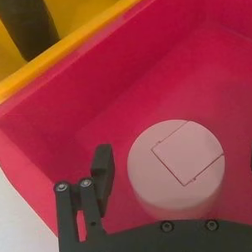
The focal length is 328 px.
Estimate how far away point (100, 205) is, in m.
0.14
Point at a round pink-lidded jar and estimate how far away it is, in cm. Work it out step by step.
Pixel: (176, 181)
Endpoints: (127, 161), (224, 171)
Size in pixels = √((224 − 127)² + (171 − 161)²) = 98 px
True size ≈ 4.9 cm
Depth = focal length × true size / size in pixels = 328 × 4.9 / 98 = 16.4 cm
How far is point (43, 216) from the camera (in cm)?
17.0
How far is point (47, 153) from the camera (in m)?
0.25
